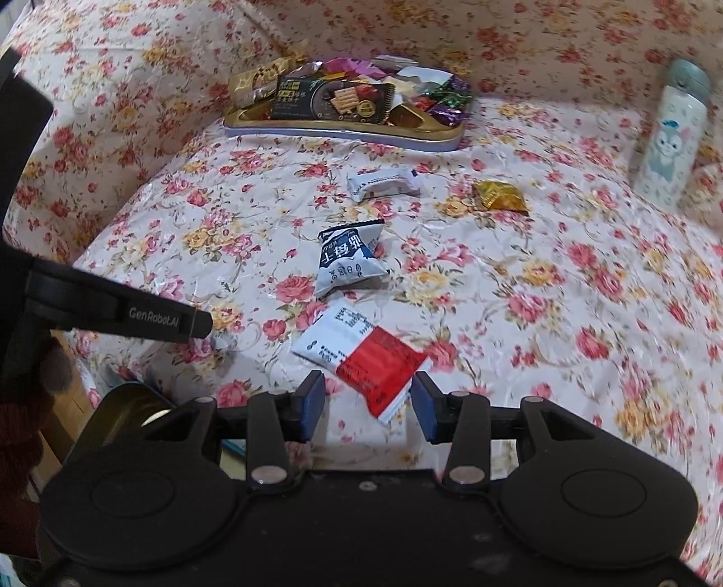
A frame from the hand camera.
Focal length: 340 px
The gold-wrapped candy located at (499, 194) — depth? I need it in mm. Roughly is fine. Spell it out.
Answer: Two hundred sixty-nine millimetres
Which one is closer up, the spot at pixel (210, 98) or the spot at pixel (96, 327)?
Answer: The spot at pixel (96, 327)
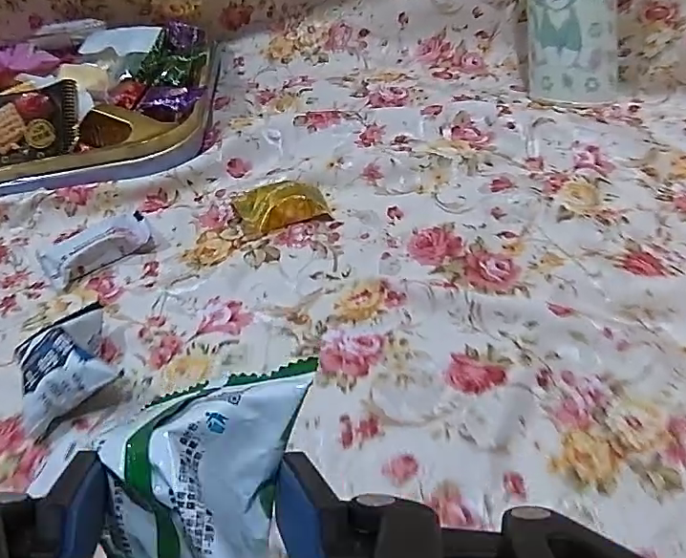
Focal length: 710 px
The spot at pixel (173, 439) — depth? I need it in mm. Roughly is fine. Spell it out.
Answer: One hundred twenty-eight millimetres
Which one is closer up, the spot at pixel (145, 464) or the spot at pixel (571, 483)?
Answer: The spot at pixel (145, 464)
